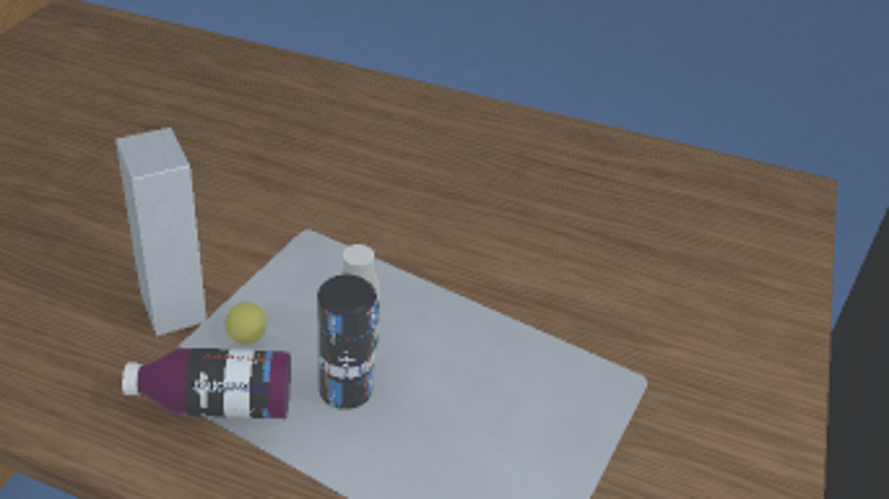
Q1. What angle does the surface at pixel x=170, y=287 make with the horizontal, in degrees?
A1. 90°.

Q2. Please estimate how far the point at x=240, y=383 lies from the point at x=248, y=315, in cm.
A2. 10.1 cm.

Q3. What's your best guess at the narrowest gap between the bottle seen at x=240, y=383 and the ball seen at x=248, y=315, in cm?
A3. 3.5 cm.

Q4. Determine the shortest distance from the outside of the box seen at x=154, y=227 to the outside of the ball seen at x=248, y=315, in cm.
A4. 2.8 cm.

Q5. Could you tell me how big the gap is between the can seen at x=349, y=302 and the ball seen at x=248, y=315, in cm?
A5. 7.6 cm.

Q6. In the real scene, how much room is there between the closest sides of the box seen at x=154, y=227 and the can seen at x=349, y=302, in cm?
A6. 14.6 cm.

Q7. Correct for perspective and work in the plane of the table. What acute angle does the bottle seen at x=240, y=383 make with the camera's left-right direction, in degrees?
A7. 2°.

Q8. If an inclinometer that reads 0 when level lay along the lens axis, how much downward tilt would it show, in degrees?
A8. 41°.

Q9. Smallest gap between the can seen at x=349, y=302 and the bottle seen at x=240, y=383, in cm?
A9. 2.7 cm.

